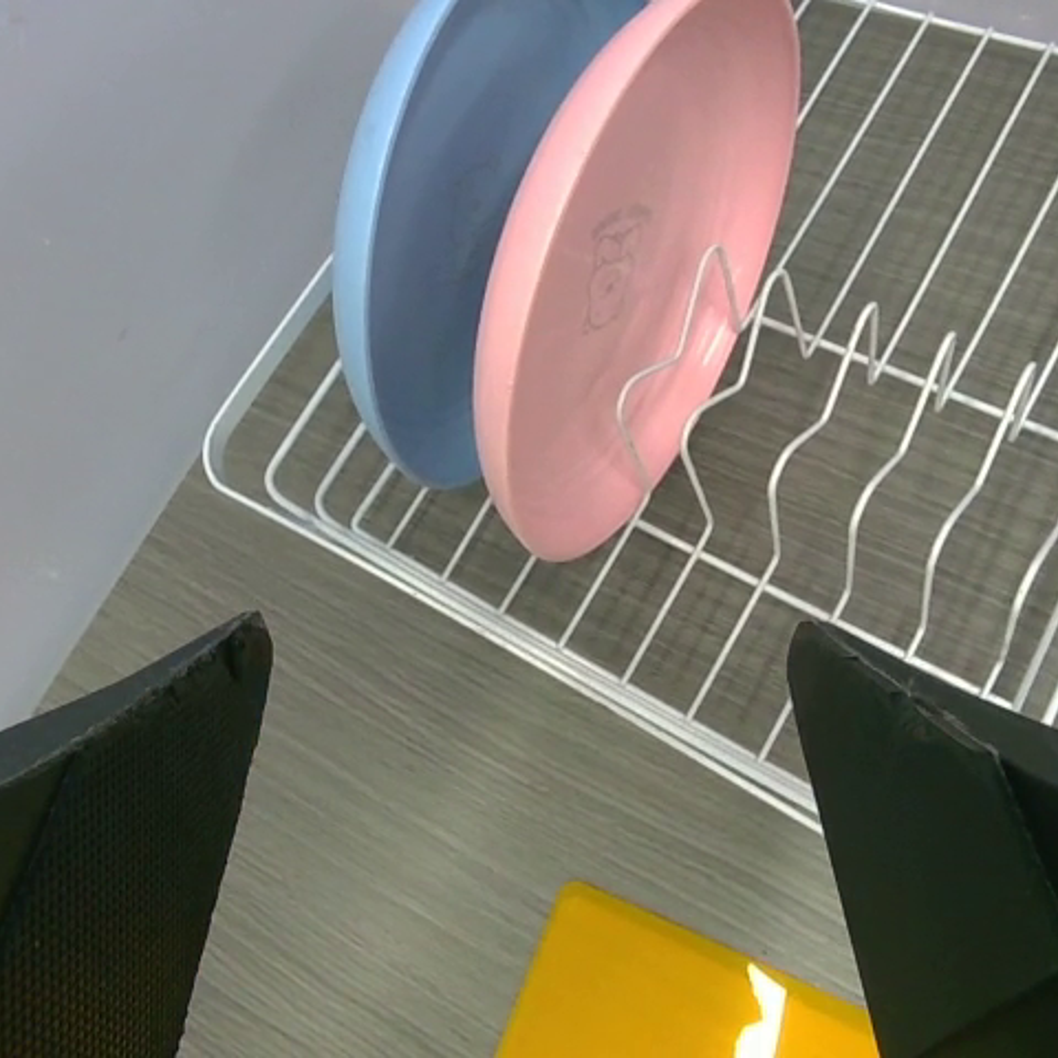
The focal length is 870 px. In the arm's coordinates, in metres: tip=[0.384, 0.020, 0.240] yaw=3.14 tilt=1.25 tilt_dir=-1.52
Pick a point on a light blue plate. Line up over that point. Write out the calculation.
Light blue plate: pixel (474, 78)
Spot straight below the gripper: (629, 771)
Gap right in the image ≈ -0.031 m
Gap up in the image ≈ 0.201 m
Image right, in the arm's axes = (cos(yaw), sin(yaw)) = (cos(3.14), sin(3.14)) = (-1.000, 0.002)
Image up, in the arm's axes = (-sin(yaw), cos(yaw)) = (-0.002, -1.000)
Move = gap right · image right + gap up · image up = -0.031 · (-1.000, 0.002) + 0.201 · (-0.002, -1.000) = (0.031, -0.201) m
Target = tip + move = (0.384, 0.020) + (0.031, -0.201) = (0.415, -0.181) m
Distance to move = √(0.031² + (-0.201)²) = 0.203 m
Lined up to begin with (within 0.02 m)? 0.203 ≥ 0.02, so no
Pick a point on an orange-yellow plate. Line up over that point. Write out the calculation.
Orange-yellow plate: pixel (627, 981)
Spot straight below the gripper: (629, 771)
Gap right in the image ≈ -0.004 m
Gap up in the image ≈ -0.078 m
Image right, in the arm's axes = (cos(yaw), sin(yaw)) = (cos(3.14), sin(3.14)) = (-1.000, 0.002)
Image up, in the arm's axes = (-sin(yaw), cos(yaw)) = (-0.002, -1.000)
Move = gap right · image right + gap up · image up = -0.004 · (-1.000, 0.002) + (-0.078) · (-0.002, -1.000) = (0.004, 0.078) m
Target = tip + move = (0.384, 0.020) + (0.004, 0.078) = (0.388, 0.098) m
Distance to move = √(0.004² + 0.078²) = 0.078 m
Lined up to begin with (within 0.02 m)? 0.078 ≥ 0.02, so no
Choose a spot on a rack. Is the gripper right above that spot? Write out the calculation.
Rack: pixel (975, 490)
Spot straight below the gripper: (629, 771)
Gap right in the image ≈ 0.151 m
Gap up in the image ≈ 0.109 m
Image right, in the arm's axes = (cos(yaw), sin(yaw)) = (cos(3.14), sin(3.14)) = (-1.000, 0.002)
Image up, in the arm's axes = (-sin(yaw), cos(yaw)) = (-0.002, -1.000)
Move = gap right · image right + gap up · image up = 0.151 · (-1.000, 0.002) + 0.109 · (-0.002, -1.000) = (-0.151, -0.109) m
Target = tip + move = (0.384, 0.020) + (-0.151, -0.109) = (0.233, -0.089) m
Distance to move = √((-0.151)² + (-0.109)²) = 0.186 m
Lined up (within 0.02 m)? 0.186 ≥ 0.02, so no
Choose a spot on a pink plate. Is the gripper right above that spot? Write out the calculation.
Pink plate: pixel (660, 164)
Spot straight below the gripper: (629, 771)
Gap right in the image ≈ 0.027 m
Gap up in the image ≈ 0.182 m
Image right, in the arm's axes = (cos(yaw), sin(yaw)) = (cos(3.14), sin(3.14)) = (-1.000, 0.002)
Image up, in the arm's axes = (-sin(yaw), cos(yaw)) = (-0.002, -1.000)
Move = gap right · image right + gap up · image up = 0.027 · (-1.000, 0.002) + 0.182 · (-0.002, -1.000) = (-0.027, -0.182) m
Target = tip + move = (0.384, 0.020) + (-0.027, -0.182) = (0.357, -0.162) m
Distance to move = √((-0.027)² + (-0.182)²) = 0.184 m
Lined up (within 0.02 m)? 0.184 ≥ 0.02, so no
